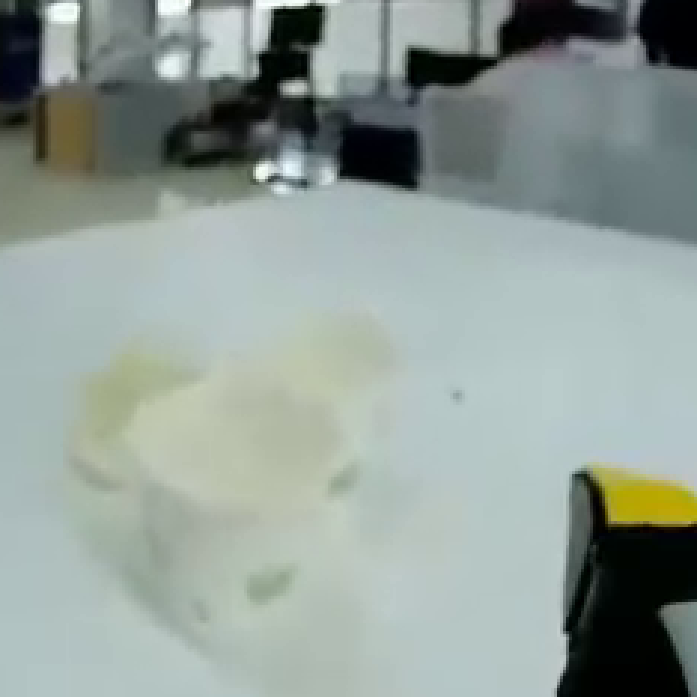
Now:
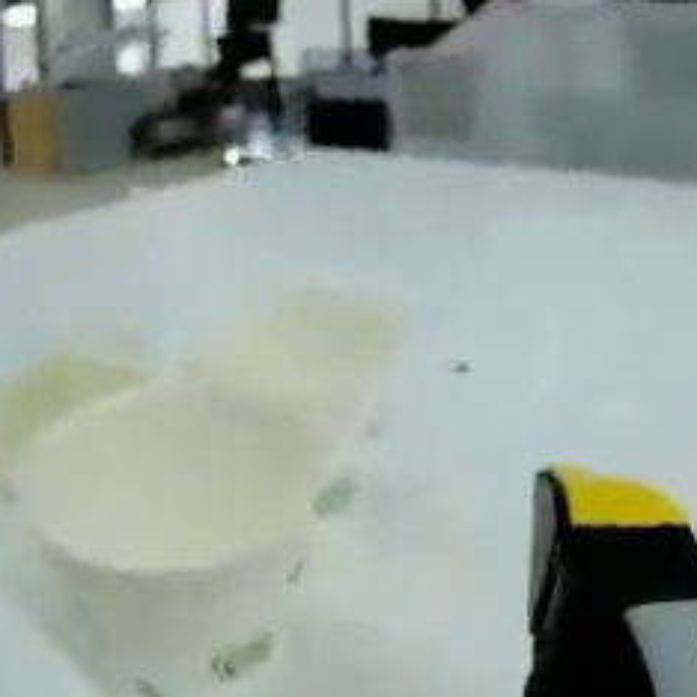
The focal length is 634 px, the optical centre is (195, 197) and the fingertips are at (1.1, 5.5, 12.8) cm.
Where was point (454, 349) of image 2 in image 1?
[461, 375]
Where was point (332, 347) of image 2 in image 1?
[363, 364]
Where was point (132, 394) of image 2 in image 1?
[196, 388]
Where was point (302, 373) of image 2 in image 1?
[327, 382]
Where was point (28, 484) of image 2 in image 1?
[140, 446]
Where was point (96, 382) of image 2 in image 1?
[162, 378]
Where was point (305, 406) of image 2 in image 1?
[333, 406]
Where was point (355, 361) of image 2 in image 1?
[365, 375]
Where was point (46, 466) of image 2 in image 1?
[152, 434]
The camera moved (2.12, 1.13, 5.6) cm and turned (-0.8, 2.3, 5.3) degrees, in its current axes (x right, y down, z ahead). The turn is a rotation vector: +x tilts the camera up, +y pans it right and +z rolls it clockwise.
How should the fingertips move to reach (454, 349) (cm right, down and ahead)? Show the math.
In image 1: (461, 375)
Lens distortion: too large to triangulate
Estimated depth ≈ 34.0 cm
Right of the camera ≈ 15.1 cm
Down from the camera ≈ 8.9 cm
From the fingertips = (right, down, depth) - fingertips = (15.1, 8.9, 34.0) - (1.1, 5.5, 12.8) = (14.0, 3.4, 21.2) cm
Is that point where the fingertips would close? no
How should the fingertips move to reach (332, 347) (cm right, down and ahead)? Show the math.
In image 1: (363, 364)
Lens distortion: too large to triangulate
Estimated depth ≈ 19.3 cm
Right of the camera ≈ 4.3 cm
Down from the camera ≈ 4.7 cm
From the fingertips = (right, down, depth) - fingertips = (4.3, 4.7, 19.3) - (1.1, 5.5, 12.8) = (3.2, -0.8, 6.5) cm
Is that point where the fingertips would close? no
